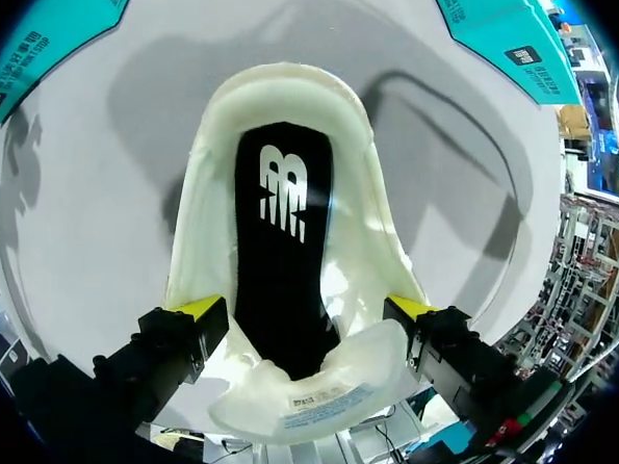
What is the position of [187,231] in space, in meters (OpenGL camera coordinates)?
(-0.053, 0.000, -0.086)

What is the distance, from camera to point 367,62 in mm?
152

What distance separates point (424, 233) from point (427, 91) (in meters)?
0.15

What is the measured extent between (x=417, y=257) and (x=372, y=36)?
0.23 meters

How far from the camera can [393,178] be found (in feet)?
0.61

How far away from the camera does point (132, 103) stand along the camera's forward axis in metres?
0.12

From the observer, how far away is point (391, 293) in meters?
0.11

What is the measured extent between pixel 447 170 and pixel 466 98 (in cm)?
10.6

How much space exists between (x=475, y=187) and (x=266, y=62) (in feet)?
0.88

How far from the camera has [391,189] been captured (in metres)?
0.19

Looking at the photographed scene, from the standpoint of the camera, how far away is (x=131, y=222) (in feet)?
0.48

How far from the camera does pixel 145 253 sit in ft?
0.51

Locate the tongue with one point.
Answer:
(316, 396)

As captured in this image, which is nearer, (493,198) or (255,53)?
(255,53)

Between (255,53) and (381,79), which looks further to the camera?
(381,79)

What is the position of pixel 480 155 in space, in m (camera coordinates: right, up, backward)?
(0.216, 0.092, -0.204)

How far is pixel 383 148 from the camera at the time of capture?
176 millimetres

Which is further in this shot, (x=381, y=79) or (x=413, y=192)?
(x=413, y=192)
